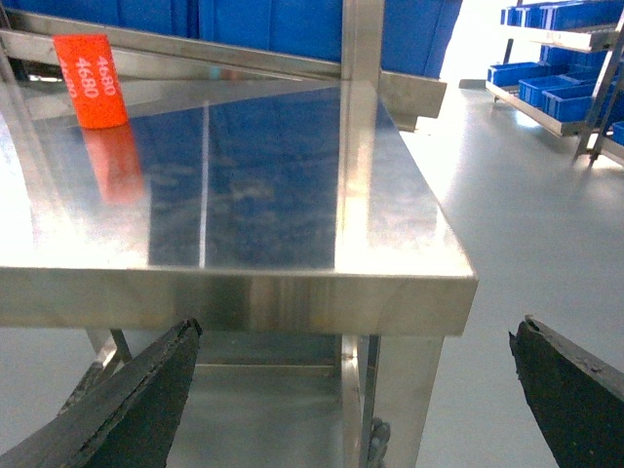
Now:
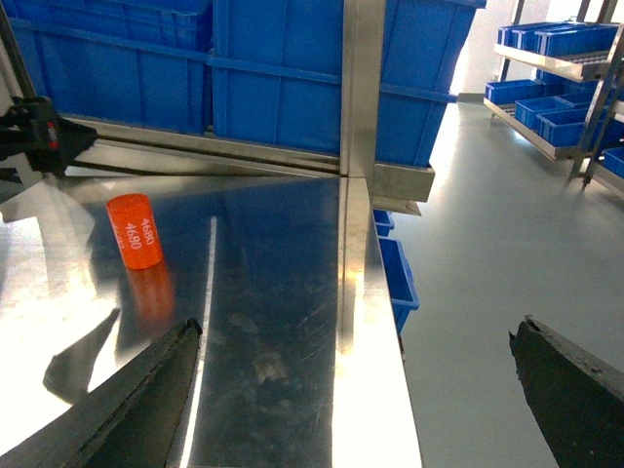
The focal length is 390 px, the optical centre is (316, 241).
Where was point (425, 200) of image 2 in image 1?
[436, 116]
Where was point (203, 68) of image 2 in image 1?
out of view
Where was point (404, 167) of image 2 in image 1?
[413, 76]
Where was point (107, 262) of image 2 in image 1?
[59, 125]
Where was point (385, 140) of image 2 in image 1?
[392, 46]
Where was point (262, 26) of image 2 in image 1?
out of view
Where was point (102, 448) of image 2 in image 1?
on the gripper
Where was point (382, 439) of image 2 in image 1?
[408, 241]
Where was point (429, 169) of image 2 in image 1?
[440, 79]
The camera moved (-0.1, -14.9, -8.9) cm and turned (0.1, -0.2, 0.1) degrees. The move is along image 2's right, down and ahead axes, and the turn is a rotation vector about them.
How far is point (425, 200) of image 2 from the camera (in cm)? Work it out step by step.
Same point in image 1: (436, 116)
Lens distortion: small
Corrected for the turn = (436, 116) rotated by (-0.1, 0.2, -0.1) degrees = (437, 116)
Shift in y = 116 - 200 = -84 px
Pixels from centre = 116 - 241 = -125 px
Depth = (focal length * move down - pixels from centre * move ahead) / shift = (390 * (-14.9) - (-125) * (-8.9)) / (-84) = (-5811 - 1112.5) / (-84) = -6923.5 / (-84) = 82.4 cm
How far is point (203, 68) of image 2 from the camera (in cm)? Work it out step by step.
Same point in image 1: out of view, so can't triangulate
Estimated depth ≈ 78.9 cm
